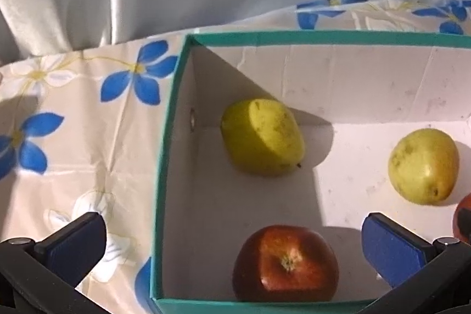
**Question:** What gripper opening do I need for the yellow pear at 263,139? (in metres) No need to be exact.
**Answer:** 0.06

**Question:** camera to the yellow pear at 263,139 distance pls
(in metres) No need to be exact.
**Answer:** 0.32

